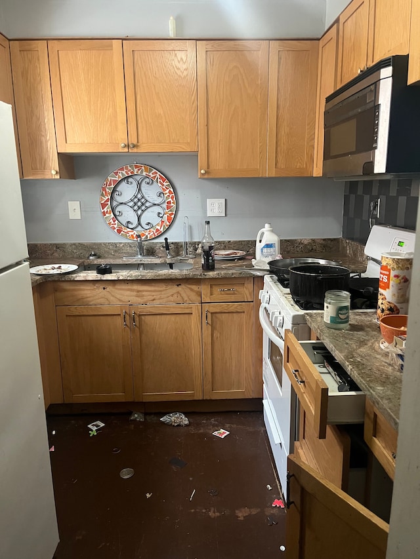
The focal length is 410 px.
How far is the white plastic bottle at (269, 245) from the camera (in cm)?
251.0
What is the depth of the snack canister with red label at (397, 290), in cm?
128.1
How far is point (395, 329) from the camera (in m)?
1.24
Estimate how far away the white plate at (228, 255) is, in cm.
270.5
